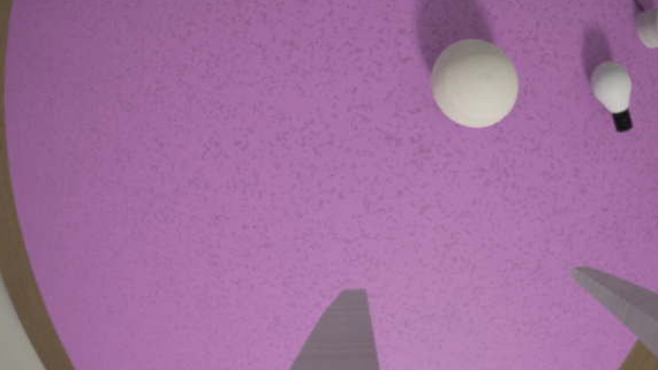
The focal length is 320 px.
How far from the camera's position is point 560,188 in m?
0.207

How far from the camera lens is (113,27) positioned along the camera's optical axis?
0.249m

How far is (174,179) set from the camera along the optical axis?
10.81 inches

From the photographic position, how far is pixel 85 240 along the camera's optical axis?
0.334 metres

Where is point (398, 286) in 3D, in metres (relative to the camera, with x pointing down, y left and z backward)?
(0.087, -0.059, -0.256)

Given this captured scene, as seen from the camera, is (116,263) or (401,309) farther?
(116,263)

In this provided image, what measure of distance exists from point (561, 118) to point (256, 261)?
286 millimetres

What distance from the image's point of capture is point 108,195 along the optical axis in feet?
0.989

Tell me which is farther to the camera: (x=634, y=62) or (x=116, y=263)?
(x=116, y=263)

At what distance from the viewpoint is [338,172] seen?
0.792 feet

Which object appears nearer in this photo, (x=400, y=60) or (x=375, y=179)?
(x=400, y=60)

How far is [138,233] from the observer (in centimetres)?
30.4

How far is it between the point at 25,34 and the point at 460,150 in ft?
1.947

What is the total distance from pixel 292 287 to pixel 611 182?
0.303 metres

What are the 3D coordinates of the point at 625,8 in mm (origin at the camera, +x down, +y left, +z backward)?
(-152, -248, -152)

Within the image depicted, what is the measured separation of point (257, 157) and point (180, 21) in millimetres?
145

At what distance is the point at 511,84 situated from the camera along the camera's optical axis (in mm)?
154
